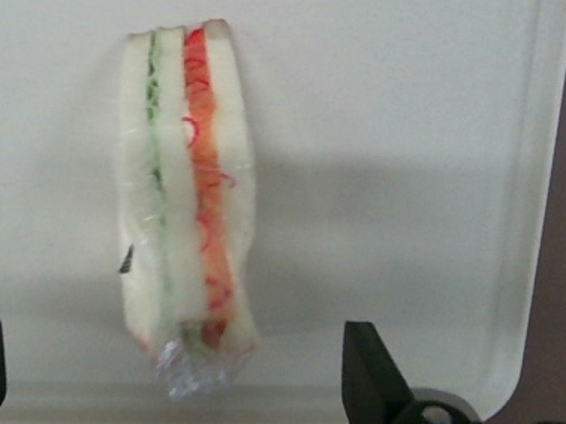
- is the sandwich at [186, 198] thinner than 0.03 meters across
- no
